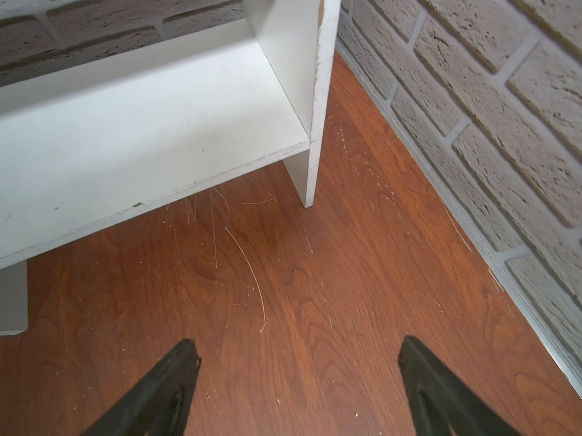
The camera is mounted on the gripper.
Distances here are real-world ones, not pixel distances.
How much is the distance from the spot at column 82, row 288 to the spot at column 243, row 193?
Approx. 19.4 cm.
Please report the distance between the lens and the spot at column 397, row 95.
Approx. 37.9 cm.
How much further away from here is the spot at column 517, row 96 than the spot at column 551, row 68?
Approx. 3.2 cm.
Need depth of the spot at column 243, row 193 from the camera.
Approx. 31.0 cm.
